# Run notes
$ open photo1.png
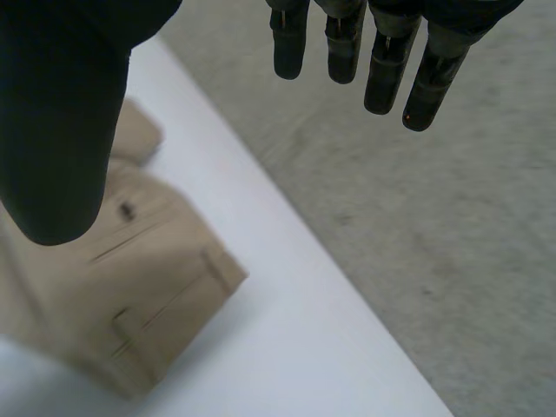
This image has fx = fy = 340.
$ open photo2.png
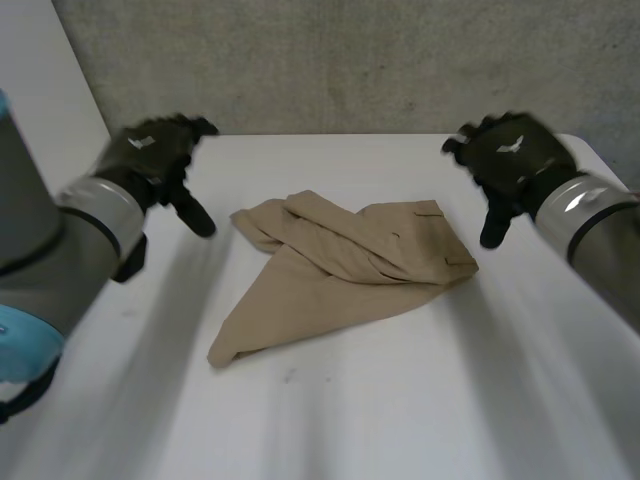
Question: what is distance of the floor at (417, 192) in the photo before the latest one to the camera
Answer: 616 millimetres.

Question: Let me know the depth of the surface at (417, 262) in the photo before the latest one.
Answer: 629 millimetres.

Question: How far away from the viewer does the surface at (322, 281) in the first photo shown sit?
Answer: 637 millimetres.

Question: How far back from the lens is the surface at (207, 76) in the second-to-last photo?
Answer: 794 millimetres.

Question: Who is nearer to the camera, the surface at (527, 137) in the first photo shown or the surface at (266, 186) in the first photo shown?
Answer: The surface at (527, 137) in the first photo shown.

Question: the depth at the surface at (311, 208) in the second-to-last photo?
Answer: 712 millimetres.

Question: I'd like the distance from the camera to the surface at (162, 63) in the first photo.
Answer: 766 millimetres.

